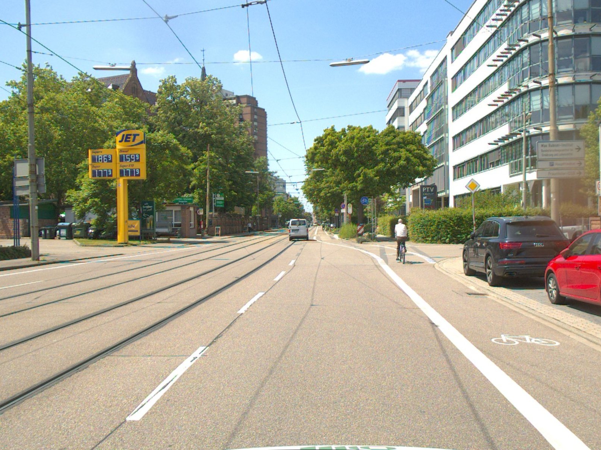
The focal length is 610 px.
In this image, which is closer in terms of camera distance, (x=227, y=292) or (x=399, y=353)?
(x=399, y=353)

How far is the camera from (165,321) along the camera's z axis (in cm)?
952

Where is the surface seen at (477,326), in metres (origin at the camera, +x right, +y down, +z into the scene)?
(2.78, 1.51, 9.46)

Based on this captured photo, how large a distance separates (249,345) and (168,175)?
157ft

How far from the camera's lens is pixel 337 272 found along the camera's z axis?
1903 centimetres

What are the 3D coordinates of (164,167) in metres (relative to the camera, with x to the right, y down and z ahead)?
(-12.22, -4.99, 54.94)

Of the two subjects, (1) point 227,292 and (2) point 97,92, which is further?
(2) point 97,92

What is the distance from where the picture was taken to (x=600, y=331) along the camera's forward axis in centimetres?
868

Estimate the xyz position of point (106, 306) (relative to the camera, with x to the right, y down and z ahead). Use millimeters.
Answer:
(-3641, 1467, 11474)

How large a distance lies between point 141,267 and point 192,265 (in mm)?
1797

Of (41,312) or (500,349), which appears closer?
(500,349)

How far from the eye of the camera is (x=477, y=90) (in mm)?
55987

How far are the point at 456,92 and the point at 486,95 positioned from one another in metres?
12.4

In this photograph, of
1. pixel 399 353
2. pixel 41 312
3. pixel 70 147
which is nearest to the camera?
pixel 399 353

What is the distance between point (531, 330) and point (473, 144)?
168 ft

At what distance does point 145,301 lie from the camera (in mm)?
12193

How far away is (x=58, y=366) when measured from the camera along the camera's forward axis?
6.68 metres

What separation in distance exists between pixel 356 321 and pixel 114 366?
4279 mm

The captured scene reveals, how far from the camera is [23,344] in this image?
25.8ft

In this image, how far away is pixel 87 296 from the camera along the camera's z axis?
13151 millimetres

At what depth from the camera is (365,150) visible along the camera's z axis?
46.3m

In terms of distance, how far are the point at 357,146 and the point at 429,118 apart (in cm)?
3404

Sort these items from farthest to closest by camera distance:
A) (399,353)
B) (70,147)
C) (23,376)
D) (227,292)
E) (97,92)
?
(97,92) → (70,147) → (227,292) → (399,353) → (23,376)
